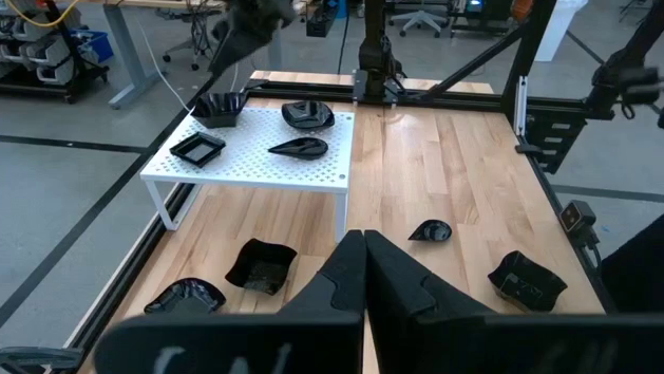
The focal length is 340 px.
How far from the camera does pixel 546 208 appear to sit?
0.659m

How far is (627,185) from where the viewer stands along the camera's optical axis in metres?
1.999

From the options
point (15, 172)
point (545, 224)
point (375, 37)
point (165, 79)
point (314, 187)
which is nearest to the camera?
point (314, 187)

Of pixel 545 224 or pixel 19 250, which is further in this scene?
pixel 19 250

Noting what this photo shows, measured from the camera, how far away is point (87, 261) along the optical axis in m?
1.534

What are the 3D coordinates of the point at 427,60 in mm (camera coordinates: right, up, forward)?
(891, 1183, 3197)

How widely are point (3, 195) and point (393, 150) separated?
220.3cm

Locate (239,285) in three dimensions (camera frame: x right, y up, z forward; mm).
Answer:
(-135, -144, 496)

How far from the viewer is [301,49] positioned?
3.357 meters

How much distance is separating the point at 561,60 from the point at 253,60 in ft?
9.564

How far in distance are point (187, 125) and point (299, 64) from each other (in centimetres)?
265.5

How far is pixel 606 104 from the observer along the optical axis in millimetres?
893

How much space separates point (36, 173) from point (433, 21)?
12.246 ft

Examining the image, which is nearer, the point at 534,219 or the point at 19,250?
the point at 534,219

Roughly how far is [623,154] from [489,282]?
7.889 ft

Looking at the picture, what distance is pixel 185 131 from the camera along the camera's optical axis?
23.36 inches

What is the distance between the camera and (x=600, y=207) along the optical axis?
185.7 cm

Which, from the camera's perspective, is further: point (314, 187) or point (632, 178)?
point (632, 178)

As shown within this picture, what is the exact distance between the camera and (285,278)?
0.515 m

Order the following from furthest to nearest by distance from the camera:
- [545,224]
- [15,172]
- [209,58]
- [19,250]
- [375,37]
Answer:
[209,58] → [15,172] → [19,250] → [375,37] → [545,224]

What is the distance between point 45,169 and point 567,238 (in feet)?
8.422

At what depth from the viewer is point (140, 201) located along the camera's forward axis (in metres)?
1.826

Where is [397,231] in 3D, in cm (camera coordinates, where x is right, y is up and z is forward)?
(11.7, -8.1, 61.2)
